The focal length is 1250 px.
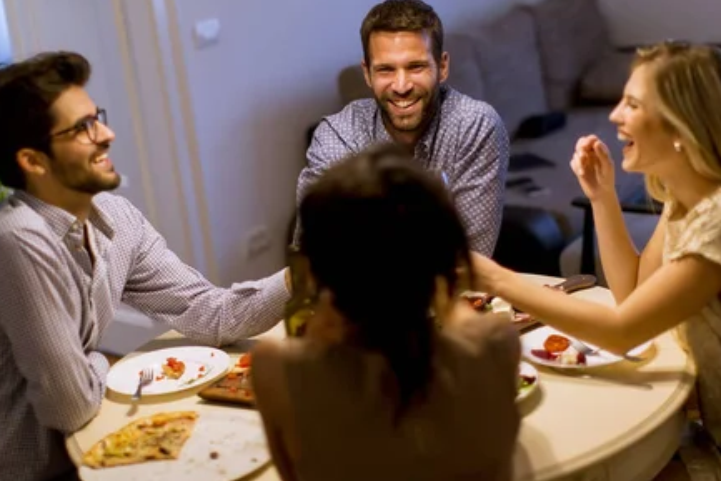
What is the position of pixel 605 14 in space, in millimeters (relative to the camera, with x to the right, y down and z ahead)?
(1276, -1180, 6504)

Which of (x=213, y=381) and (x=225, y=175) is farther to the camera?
(x=225, y=175)

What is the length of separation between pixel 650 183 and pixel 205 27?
2150 mm

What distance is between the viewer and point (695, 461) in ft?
7.23

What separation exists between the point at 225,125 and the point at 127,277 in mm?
1779

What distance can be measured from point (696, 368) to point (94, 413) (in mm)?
1078

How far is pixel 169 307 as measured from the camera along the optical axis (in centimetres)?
259

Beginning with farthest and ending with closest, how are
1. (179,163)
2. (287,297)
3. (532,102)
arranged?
(532,102)
(179,163)
(287,297)

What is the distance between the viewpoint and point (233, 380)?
2.35 m

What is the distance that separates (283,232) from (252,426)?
2491 millimetres

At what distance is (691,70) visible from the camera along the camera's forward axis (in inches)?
83.4

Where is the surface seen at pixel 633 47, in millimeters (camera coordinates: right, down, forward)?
(1380, -976, 6308)

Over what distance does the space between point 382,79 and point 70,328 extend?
40.4 inches

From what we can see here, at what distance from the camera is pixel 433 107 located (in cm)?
295

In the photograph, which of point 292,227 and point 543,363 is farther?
point 292,227

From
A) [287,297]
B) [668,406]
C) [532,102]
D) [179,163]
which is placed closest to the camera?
[668,406]

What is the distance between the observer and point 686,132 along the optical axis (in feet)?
6.96

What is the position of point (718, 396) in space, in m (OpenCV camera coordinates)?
(0.63, 0.27, 2.20)

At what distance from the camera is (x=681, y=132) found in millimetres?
2126

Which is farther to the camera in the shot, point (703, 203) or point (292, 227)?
point (292, 227)

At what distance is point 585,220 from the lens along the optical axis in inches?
153

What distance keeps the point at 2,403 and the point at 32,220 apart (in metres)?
0.34

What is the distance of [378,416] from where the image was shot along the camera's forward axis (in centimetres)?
165
